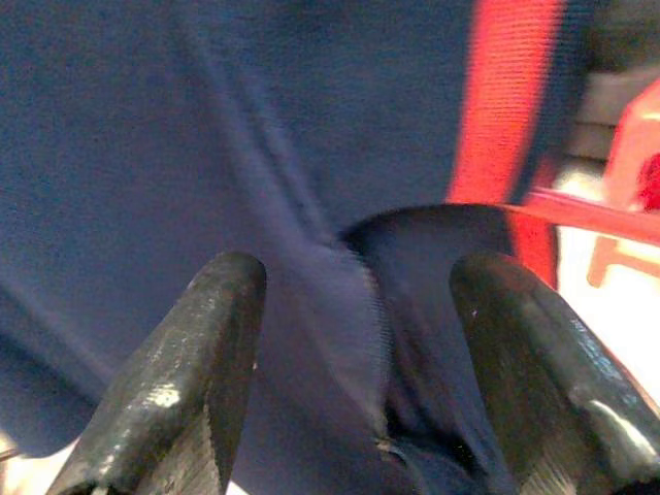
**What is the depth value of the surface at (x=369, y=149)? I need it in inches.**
3.8 inches

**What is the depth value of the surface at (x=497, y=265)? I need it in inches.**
3.4 inches

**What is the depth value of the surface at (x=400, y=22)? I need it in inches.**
3.3 inches

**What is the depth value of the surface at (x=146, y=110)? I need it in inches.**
4.2 inches

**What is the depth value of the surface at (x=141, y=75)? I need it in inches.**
4.0 inches

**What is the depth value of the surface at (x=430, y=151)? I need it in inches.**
3.8 inches

